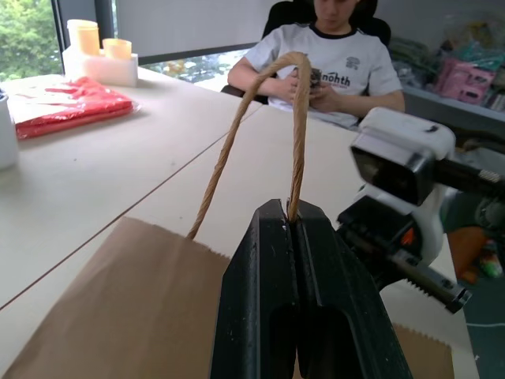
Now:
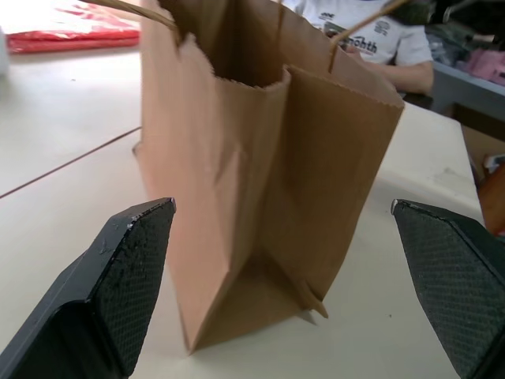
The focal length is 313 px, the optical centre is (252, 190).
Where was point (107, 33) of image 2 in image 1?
[101, 108]
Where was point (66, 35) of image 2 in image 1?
[65, 117]
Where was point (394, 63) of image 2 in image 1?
[367, 94]
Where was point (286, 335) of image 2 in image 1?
out of view
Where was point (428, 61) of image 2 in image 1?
[398, 90]
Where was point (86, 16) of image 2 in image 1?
[80, 93]
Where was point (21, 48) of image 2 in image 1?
[27, 134]
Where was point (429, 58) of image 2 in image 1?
[399, 87]
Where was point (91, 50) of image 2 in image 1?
[87, 125]
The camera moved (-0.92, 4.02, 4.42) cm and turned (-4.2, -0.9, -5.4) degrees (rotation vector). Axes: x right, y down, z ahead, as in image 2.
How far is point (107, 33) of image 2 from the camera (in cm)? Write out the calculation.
Same point in image 1: (101, 108)
Lens distortion: small
Without the rotation = (101, 108) rotated by (4.2, 0.9, 5.4) degrees = (113, 70)
Parallax in y = 70 − 33 = 37 px
Pixels from centre = 70 − 190 = -120 px
Depth = (focal length × move down − pixels from centre × move ahead) ÷ parallax = (313 × 4.02 − (-120) × 4.42) ÷ 37 = (1258.26 − (-530.4)) ÷ 37 = 1788.66 ÷ 37 = 48.3 cm
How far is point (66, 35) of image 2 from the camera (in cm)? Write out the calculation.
Same point in image 1: (65, 117)
Lens distortion: small
Without the rotation = (65, 117) rotated by (4.2, 0.9, 5.4) degrees = (76, 76)
Parallax in y = 76 − 35 = 41 px
Pixels from centre = 76 − 190 = -114 px
Depth = (focal length × move down − pixels from centre × move ahead) ÷ parallax = (313 × 4.02 − (-114) × 4.42) ÷ 41 = (1258.26 − (-503.88)) ÷ 41 = 1762.14 ÷ 41 = 43.0 cm
